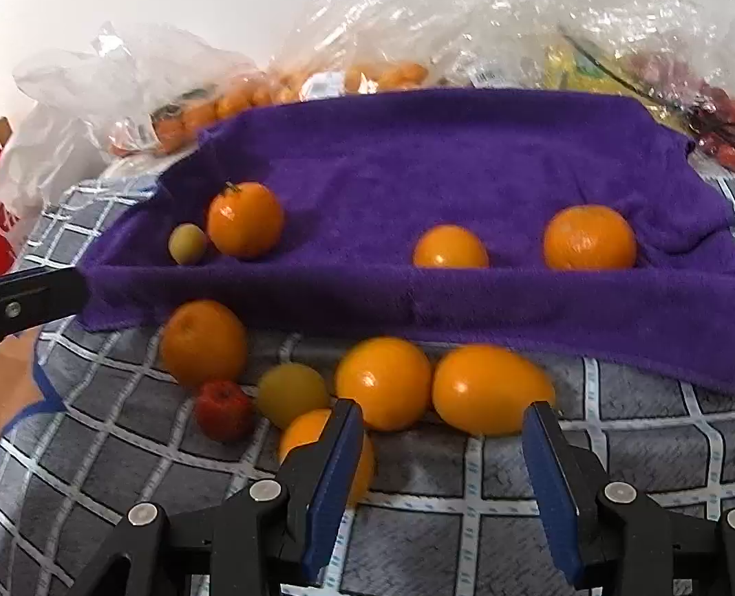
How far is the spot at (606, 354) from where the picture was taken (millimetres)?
Around 147 mm.

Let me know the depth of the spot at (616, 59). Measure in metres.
0.258 m.

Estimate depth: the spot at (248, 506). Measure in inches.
It's 2.9 in away.

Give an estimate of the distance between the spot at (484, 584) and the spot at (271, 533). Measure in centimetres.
7.7 cm

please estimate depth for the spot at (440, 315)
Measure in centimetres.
It's about 16.2 cm away.

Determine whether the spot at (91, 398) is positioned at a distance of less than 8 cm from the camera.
no

